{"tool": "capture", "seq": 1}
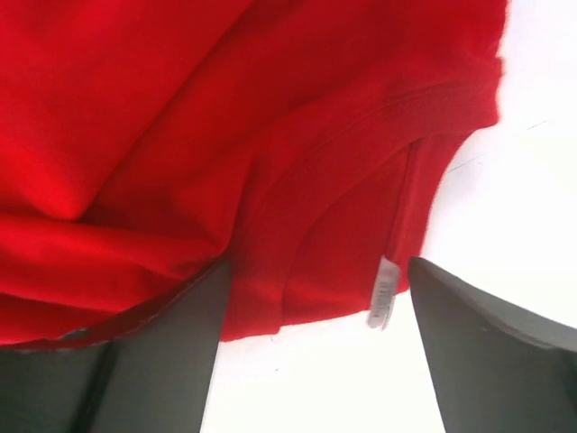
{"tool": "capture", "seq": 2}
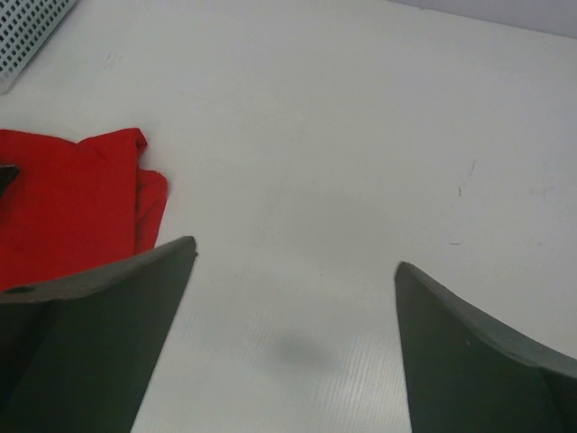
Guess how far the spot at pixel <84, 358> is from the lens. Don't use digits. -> Seventy-six millimetres.
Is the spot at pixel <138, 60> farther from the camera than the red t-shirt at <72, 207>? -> Yes.
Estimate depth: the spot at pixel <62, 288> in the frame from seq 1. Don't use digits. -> One hundred twenty-nine millimetres.
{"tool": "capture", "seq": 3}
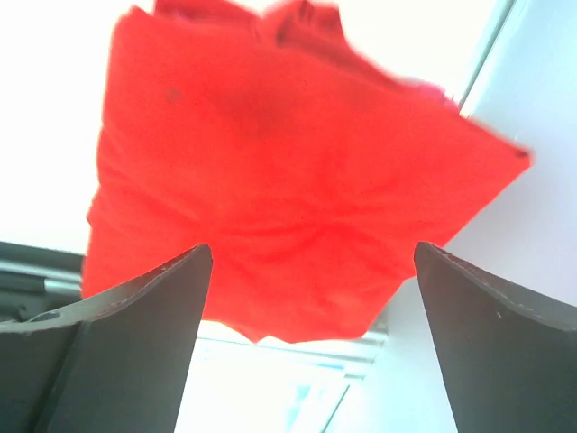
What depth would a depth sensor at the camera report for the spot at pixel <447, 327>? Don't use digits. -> One hundred sixteen millimetres.
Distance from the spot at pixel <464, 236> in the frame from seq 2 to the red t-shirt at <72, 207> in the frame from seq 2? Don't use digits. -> Four hundred sixty millimetres.
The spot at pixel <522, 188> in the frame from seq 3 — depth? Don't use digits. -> Two hundred forty-two millimetres.
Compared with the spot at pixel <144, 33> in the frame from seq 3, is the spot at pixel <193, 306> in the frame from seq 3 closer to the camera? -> Yes.
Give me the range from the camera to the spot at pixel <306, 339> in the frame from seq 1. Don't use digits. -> One hundred eighty-eight millimetres.
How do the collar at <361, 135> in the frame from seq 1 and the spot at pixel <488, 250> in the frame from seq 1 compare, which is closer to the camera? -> The collar at <361, 135> in the frame from seq 1.
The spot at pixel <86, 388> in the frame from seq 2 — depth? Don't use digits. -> Seventy-eight millimetres.
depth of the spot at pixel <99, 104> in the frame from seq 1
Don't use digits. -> One hundred twelve millimetres.
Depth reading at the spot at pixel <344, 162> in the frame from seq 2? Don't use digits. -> Four hundred forty-eight millimetres.
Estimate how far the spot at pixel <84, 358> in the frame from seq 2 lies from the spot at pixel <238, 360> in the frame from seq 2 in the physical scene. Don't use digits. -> Three hundred thirteen millimetres.
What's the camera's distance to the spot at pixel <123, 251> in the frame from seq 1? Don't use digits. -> One hundred twenty-four millimetres.
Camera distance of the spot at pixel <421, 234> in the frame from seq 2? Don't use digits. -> Four hundred fourteen millimetres.
